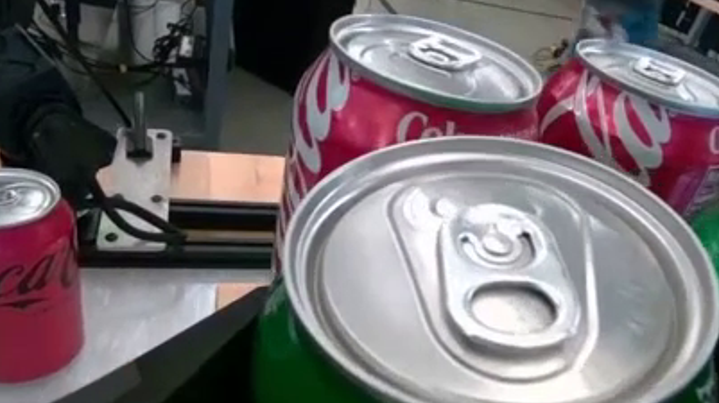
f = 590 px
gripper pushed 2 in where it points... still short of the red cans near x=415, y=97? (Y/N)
N
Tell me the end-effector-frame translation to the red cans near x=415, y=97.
left 1.0 cm, up 3.7 cm, forward 3.1 cm
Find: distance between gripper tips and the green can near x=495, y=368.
roughly 4.4 cm
